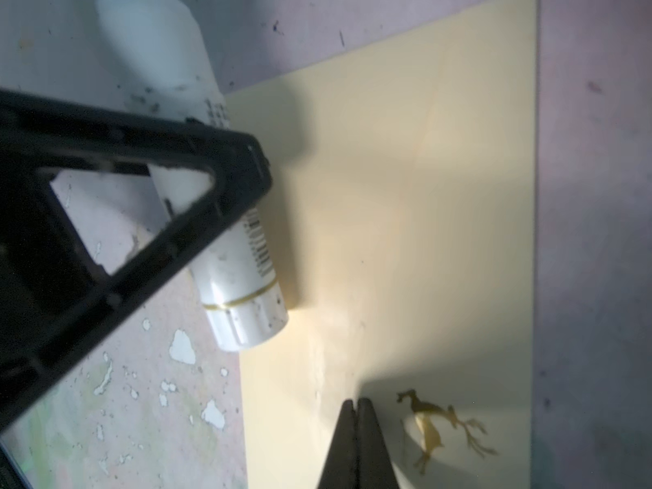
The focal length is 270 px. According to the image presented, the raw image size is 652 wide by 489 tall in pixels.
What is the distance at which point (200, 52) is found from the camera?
0.08m

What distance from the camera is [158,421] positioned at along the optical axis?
0.549ft

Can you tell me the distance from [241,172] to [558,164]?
83 mm

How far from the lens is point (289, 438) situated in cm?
11.4

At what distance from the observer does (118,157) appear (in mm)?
68

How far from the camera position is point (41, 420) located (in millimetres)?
266

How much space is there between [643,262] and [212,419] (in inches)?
6.82

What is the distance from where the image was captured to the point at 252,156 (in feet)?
0.27

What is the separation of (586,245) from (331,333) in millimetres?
79

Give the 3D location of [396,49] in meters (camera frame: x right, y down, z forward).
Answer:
(0.022, -0.054, 0.083)

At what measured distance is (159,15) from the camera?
76 mm

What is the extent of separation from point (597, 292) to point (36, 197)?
0.516 ft

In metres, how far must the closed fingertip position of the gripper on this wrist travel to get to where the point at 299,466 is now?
0.04

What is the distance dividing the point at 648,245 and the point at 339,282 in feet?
0.27

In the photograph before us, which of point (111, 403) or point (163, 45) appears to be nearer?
point (163, 45)

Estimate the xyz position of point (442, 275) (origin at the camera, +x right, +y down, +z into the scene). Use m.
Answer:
(0.035, 0.009, 0.079)

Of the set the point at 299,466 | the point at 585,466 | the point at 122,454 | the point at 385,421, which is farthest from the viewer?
the point at 122,454

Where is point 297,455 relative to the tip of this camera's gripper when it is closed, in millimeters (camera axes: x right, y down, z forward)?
(-20, 28, 21)

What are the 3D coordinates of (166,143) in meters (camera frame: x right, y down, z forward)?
(-0.038, -0.023, 0.073)

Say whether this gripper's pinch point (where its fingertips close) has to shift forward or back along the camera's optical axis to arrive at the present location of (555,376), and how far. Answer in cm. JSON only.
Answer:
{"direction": "back", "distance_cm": 2.6}

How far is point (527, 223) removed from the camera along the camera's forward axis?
67mm

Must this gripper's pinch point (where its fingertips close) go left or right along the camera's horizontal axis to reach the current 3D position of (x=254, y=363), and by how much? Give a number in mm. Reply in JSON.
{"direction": "left", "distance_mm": 39}

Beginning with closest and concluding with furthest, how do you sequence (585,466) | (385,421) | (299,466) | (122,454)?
(585,466) < (385,421) < (299,466) < (122,454)

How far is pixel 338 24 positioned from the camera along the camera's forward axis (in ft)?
0.30

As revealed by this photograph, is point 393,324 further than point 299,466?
No

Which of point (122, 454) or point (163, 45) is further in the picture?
point (122, 454)

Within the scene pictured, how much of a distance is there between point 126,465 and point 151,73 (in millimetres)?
231
